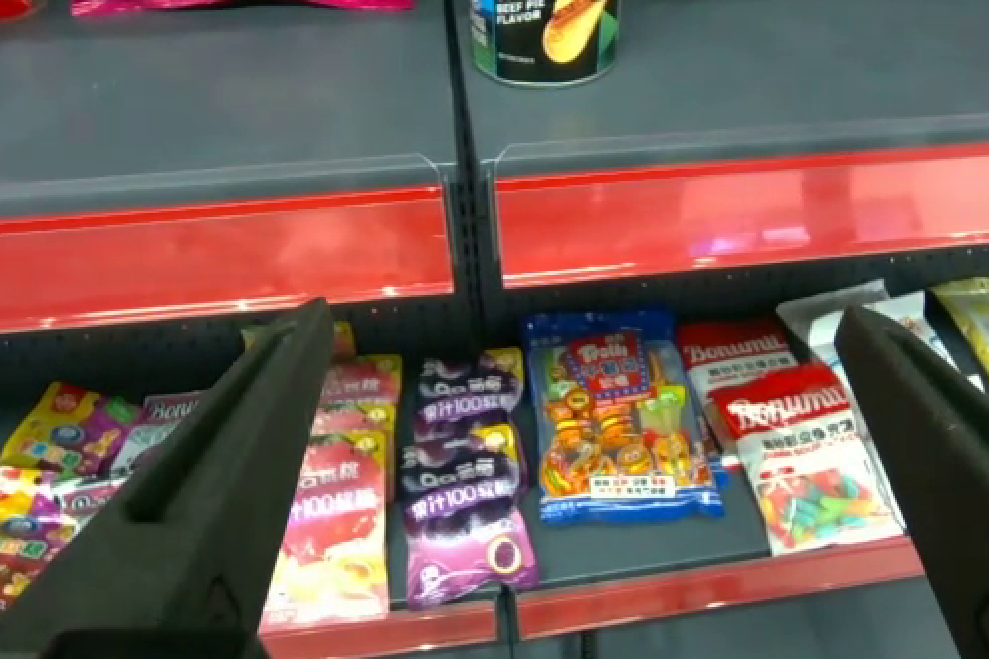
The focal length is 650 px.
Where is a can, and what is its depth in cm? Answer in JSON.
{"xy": [544, 24], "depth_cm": 25.8}
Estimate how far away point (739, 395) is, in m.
0.634
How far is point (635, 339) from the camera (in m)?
0.685
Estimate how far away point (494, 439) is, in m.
0.623
